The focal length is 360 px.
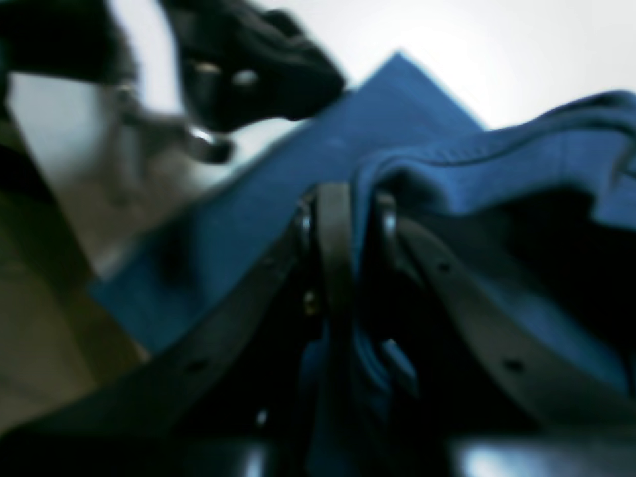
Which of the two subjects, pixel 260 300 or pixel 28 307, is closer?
pixel 260 300

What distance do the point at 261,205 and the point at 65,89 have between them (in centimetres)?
14.1

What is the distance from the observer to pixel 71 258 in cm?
103.3

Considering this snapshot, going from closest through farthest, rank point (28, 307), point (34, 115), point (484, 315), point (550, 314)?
point (484, 315)
point (550, 314)
point (34, 115)
point (28, 307)

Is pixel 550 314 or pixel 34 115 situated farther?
pixel 34 115

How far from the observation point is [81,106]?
223 mm

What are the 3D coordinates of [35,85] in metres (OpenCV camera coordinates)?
(-0.162, -0.088, 0.228)

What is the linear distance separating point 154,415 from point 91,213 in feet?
0.63

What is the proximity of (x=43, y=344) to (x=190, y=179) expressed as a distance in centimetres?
104.7

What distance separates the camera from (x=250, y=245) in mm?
184

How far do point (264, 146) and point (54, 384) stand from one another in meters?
1.08

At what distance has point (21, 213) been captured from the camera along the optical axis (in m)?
1.06

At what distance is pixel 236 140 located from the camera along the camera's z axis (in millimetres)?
204

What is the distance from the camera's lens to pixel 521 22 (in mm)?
214

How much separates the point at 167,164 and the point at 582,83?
0.25 m

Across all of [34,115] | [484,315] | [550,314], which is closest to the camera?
[484,315]

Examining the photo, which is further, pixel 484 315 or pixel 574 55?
pixel 574 55

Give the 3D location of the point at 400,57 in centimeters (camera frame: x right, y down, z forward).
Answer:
(4.9, -10.7, 21.1)

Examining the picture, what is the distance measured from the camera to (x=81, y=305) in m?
1.01

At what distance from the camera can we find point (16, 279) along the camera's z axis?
103.1 cm

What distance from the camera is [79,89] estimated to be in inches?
8.87

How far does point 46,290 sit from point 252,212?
3.529ft

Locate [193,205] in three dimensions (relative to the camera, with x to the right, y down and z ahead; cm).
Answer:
(-6.5, -1.7, 20.0)
